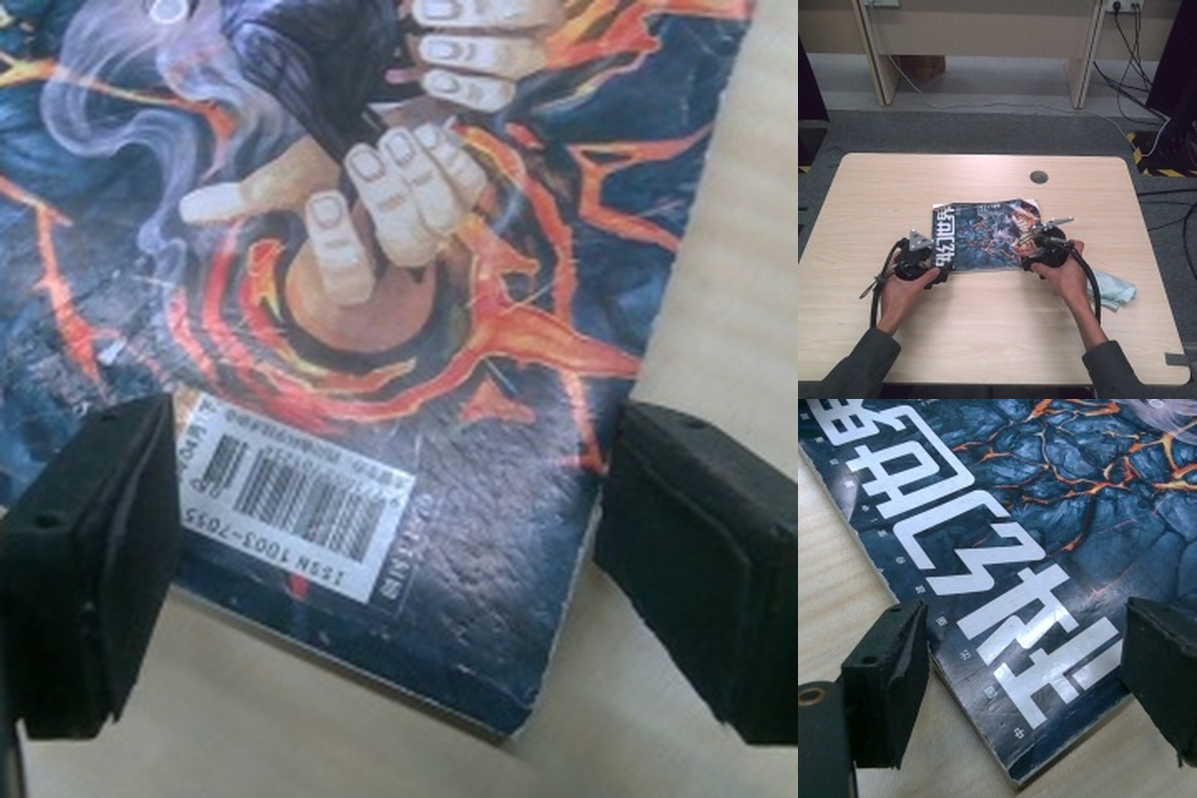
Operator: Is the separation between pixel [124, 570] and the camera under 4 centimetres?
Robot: no
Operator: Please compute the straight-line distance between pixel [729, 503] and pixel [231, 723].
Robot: 7.1 centimetres
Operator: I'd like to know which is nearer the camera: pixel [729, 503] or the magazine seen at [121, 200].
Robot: pixel [729, 503]
